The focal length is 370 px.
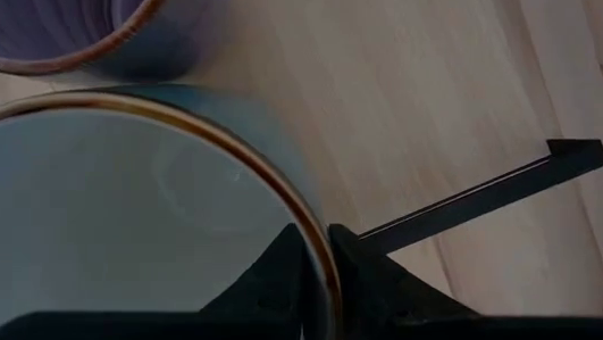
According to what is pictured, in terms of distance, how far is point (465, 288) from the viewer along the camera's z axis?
0.343 m

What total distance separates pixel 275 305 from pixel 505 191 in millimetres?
131

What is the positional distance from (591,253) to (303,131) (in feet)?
1.053

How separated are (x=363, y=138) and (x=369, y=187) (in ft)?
0.080

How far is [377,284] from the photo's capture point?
69 mm

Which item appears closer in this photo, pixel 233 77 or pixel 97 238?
pixel 97 238

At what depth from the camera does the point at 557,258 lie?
0.341m

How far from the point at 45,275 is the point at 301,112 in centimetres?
12.5

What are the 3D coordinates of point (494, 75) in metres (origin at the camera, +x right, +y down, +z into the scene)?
(0.093, -0.046, 0.182)

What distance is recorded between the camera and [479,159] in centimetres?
18.6

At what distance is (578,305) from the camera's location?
1.132 ft

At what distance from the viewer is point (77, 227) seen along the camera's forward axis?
128mm

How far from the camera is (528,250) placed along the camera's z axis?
0.340 meters

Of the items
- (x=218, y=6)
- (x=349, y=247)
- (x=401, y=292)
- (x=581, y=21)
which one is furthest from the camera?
(x=581, y=21)

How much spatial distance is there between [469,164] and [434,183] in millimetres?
20

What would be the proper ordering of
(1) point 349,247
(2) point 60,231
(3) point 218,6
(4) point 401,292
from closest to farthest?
(4) point 401,292 < (1) point 349,247 < (2) point 60,231 < (3) point 218,6

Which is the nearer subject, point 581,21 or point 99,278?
point 99,278

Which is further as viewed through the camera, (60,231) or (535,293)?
(535,293)

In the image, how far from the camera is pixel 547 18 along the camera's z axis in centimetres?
32.2

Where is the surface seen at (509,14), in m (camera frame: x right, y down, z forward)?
(0.176, -0.132, 0.321)

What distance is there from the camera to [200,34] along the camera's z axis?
17.9 centimetres

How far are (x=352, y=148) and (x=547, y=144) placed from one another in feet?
0.323

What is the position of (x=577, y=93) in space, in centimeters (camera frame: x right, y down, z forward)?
(23.9, -6.6, 32.7)
